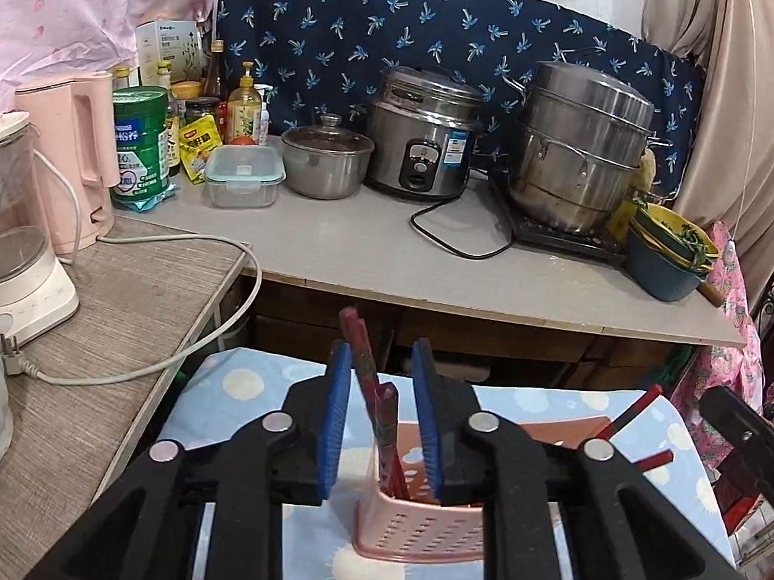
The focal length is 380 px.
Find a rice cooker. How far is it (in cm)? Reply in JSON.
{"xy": [422, 127], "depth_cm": 70.8}
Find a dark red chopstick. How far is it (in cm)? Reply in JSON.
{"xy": [655, 391], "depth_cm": 17.9}
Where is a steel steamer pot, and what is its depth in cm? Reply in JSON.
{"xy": [580, 147], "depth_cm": 61.2}
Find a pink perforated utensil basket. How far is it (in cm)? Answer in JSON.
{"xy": [401, 530], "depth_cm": 20.7}
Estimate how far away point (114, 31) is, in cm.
53.3
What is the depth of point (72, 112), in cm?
33.6
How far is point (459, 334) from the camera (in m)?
0.68
